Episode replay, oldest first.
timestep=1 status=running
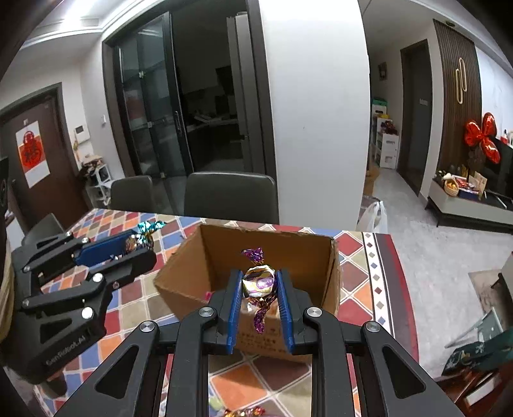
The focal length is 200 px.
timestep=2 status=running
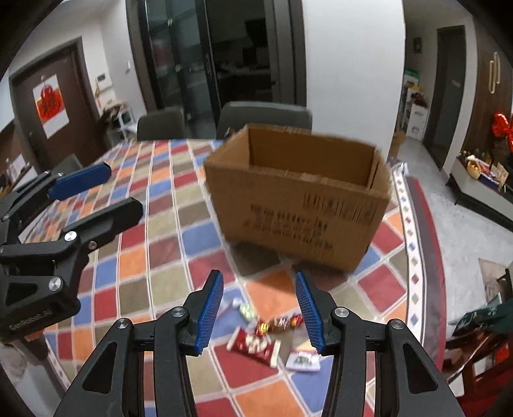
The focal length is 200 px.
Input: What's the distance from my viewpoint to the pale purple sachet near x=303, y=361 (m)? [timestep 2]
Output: approx. 0.192 m
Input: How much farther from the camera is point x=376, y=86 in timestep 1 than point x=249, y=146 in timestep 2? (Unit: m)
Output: 2.507 m
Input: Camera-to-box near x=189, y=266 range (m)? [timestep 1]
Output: approx. 0.309 m
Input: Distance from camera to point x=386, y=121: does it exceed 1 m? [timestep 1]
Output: yes
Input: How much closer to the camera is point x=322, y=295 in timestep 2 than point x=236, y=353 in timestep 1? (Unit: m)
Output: 0.183 m
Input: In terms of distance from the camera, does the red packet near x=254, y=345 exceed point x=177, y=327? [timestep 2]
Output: yes
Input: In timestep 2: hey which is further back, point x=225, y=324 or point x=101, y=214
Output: point x=225, y=324
